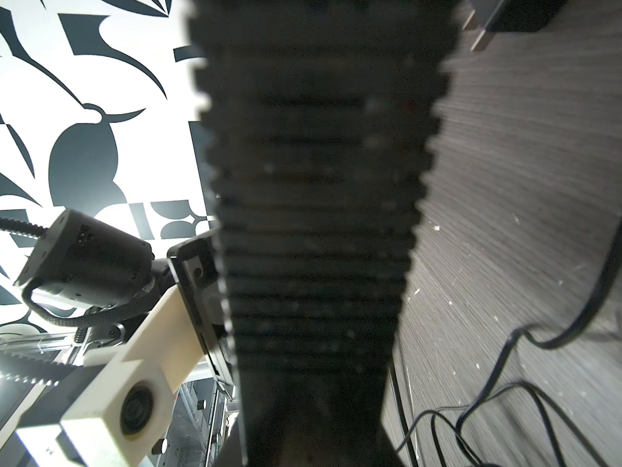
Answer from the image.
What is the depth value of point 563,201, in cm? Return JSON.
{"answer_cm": 9.8}
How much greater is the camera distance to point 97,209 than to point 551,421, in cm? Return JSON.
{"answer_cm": 50.7}
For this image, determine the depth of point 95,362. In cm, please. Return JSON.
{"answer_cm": 12.5}
